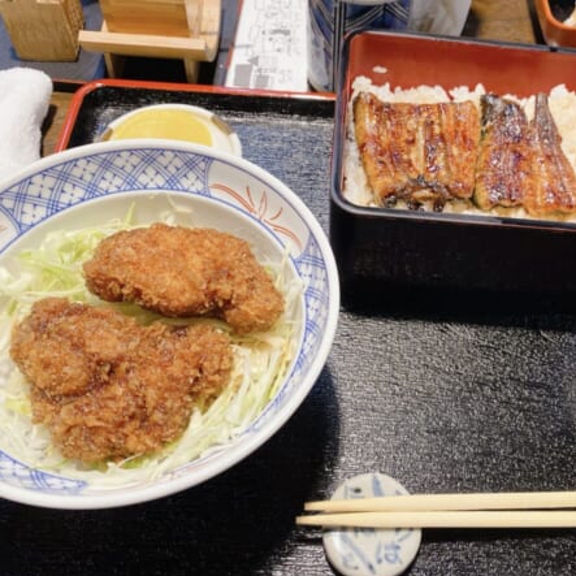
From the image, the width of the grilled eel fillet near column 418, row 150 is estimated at 6.8 cm.
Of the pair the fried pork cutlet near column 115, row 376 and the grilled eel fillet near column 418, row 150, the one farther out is the grilled eel fillet.
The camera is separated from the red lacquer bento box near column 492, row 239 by 44.7 cm.
